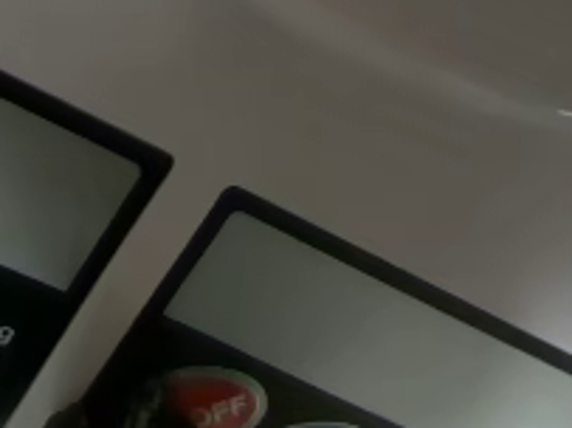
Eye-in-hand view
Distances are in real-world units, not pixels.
Judging from the image, how far is the point at (373, 139) from the point at (395, 212)? 0.8 cm.
From the point at (66, 105), how far is the point at (384, 114)? 2.9 cm.
How far are the point at (390, 215) and the point at (517, 280) from each other? 1.6 cm.
camera to the point at (390, 215) distance pls 9.0 cm.
How far from the camera would you say the point at (66, 105) is? 7.7 cm.
Can you tell how far the point at (517, 280) is from the camera? 9.6 cm.
What depth would a depth sensor at the camera report for the point at (395, 212)? 9.0 cm.
